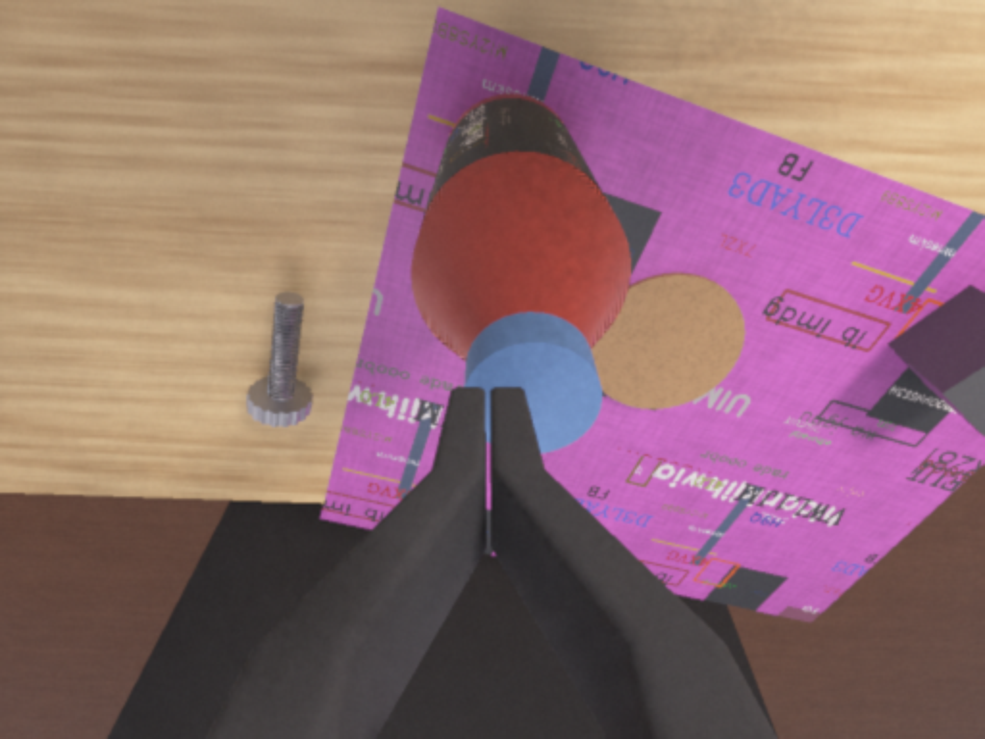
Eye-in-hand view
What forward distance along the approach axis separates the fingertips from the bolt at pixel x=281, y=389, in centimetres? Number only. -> 19.2
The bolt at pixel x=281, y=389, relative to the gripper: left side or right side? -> left
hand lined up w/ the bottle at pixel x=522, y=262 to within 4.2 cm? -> yes
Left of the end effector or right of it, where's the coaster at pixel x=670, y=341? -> right
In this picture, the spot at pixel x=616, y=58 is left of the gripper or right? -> right
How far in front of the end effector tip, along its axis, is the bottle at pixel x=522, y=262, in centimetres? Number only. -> 4.3
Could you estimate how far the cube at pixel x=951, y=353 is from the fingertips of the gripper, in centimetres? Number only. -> 32.8
